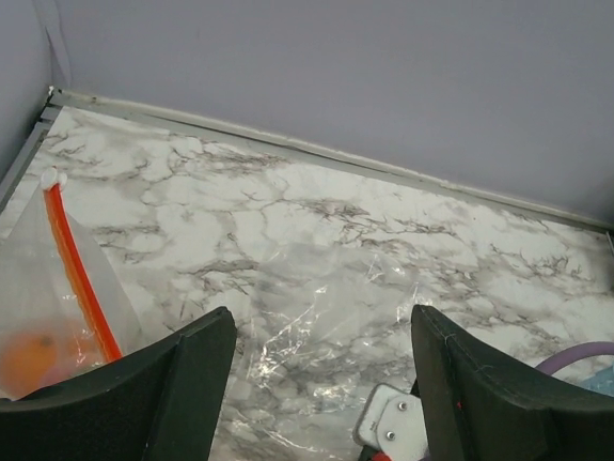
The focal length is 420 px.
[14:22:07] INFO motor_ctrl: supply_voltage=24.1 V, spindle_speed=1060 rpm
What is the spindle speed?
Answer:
The spindle speed is 1060 rpm.
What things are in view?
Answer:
Clear plastic, translucent bag with orange strip, purple curved item, marble-patterned surface, grey panel, gripper
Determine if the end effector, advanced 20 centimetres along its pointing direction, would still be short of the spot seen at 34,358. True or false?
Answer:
False.
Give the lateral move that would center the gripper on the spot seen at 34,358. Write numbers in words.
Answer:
Twenty-nine centimetres to the left.
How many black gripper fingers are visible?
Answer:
Two
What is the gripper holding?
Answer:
Nothing
